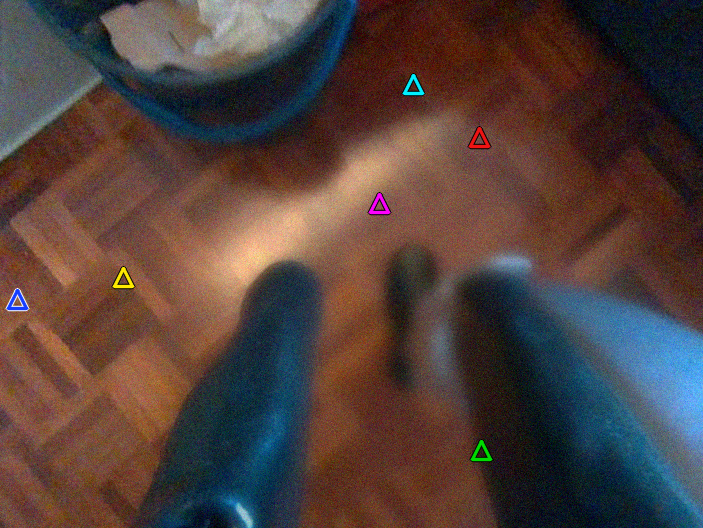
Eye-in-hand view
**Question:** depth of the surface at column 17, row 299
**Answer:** 639 mm

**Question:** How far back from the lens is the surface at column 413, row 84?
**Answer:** 649 mm

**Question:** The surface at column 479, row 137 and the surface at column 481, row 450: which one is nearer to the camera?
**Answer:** the surface at column 481, row 450

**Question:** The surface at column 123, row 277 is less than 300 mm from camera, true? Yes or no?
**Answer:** no

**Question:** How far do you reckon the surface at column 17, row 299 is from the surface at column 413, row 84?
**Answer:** 638 mm

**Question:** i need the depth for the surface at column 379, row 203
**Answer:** 648 mm

